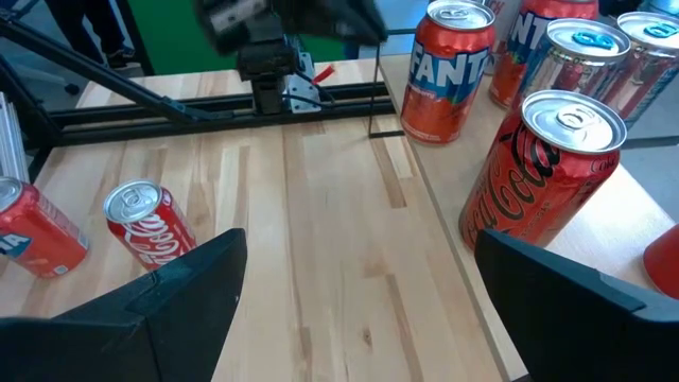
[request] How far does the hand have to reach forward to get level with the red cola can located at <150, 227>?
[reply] About 20.1 centimetres
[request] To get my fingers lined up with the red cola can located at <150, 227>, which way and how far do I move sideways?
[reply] 19.3 centimetres left
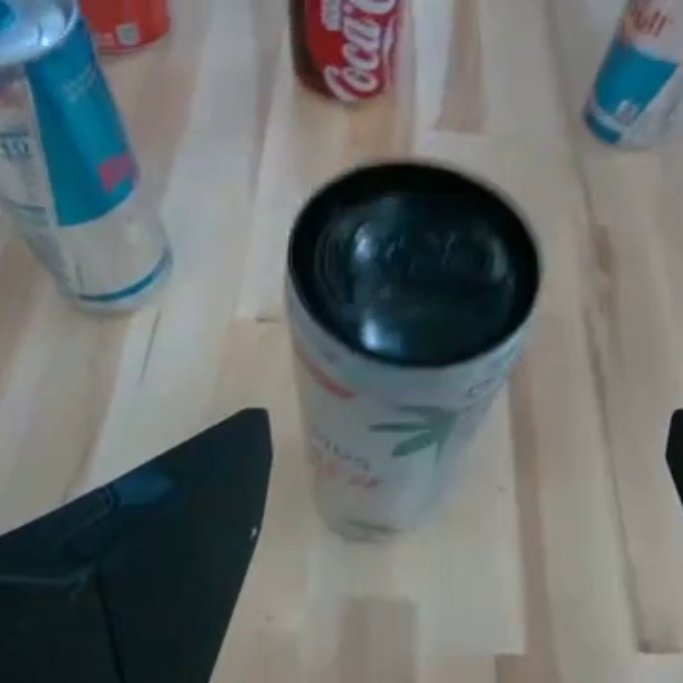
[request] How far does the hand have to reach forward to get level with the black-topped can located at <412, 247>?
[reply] About 3.7 centimetres
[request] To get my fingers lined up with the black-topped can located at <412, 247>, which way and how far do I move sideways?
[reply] 1.4 centimetres left
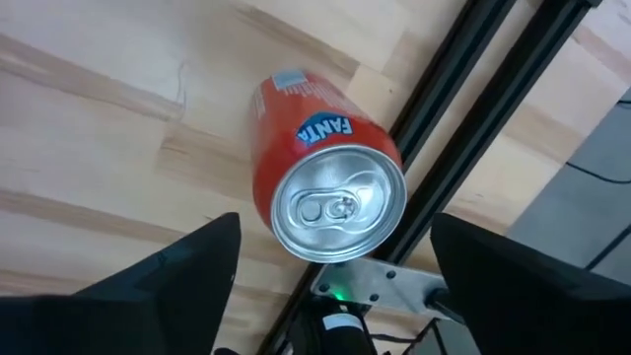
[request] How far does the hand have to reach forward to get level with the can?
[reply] About 2.1 centimetres
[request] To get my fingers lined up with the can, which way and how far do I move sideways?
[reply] 0.4 centimetres left
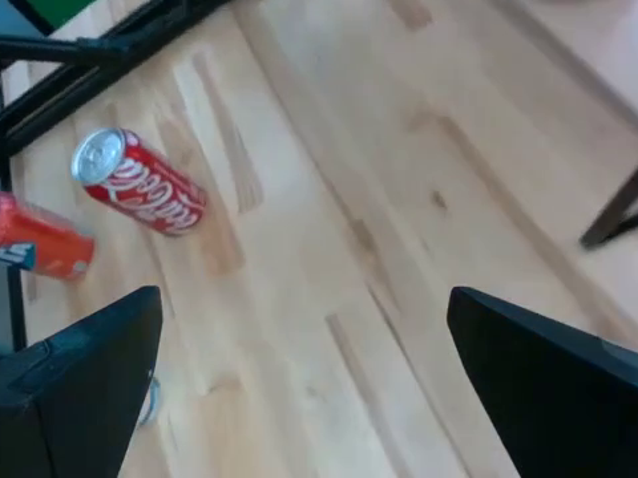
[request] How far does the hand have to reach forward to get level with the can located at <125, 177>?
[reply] About 24.2 centimetres
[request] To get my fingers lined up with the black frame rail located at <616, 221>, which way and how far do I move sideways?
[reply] 19.0 centimetres right
